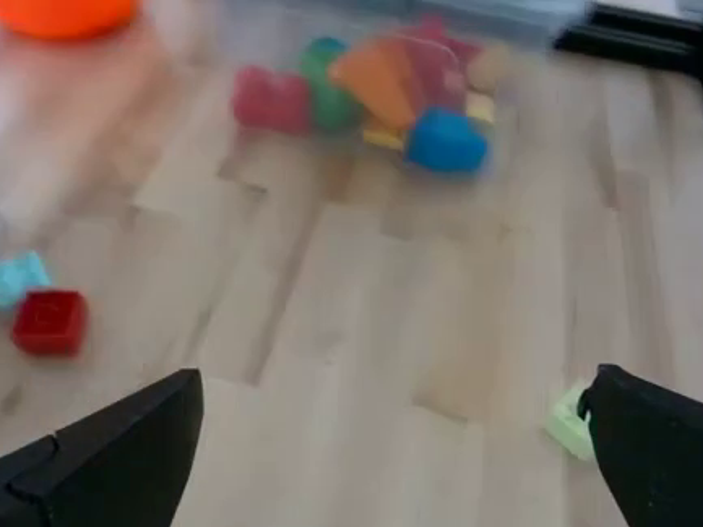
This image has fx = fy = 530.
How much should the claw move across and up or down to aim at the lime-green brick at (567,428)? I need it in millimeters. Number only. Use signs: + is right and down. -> (115, 113)
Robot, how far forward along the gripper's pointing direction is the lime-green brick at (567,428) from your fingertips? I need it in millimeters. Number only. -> 153
